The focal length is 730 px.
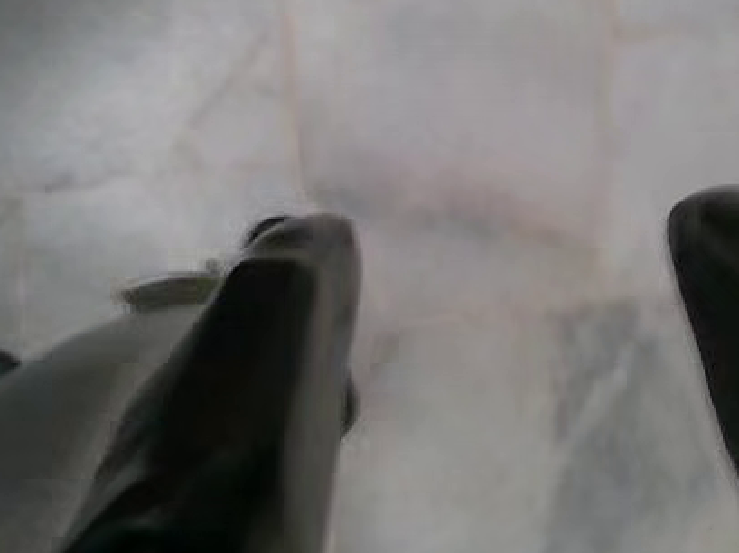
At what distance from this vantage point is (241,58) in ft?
1.976

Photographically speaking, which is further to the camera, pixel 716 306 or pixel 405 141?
pixel 405 141

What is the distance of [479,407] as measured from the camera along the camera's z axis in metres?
0.647

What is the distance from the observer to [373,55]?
0.602m

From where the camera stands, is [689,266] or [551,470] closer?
[689,266]

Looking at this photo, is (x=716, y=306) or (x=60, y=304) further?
(x=60, y=304)

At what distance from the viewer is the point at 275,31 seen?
1.966 feet

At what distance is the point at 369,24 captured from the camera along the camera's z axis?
23.58 inches

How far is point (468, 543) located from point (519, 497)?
5.9cm

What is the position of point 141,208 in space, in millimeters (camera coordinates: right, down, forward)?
(-190, -58, 618)

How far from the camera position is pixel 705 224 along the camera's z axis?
0.088 m

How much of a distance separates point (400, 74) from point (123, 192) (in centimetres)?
25.1

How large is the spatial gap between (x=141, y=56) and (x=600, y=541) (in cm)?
57.1

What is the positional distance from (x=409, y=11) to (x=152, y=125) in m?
0.234

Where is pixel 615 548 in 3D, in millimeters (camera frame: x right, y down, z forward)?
(215, 236, 657)

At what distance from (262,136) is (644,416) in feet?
1.337

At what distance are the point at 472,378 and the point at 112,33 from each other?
16.51 inches

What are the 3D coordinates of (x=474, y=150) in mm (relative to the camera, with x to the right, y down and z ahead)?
(89, -108, 615)

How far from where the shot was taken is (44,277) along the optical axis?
2.052ft

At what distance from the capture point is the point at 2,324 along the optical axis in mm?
629

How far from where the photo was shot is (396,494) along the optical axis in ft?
2.144
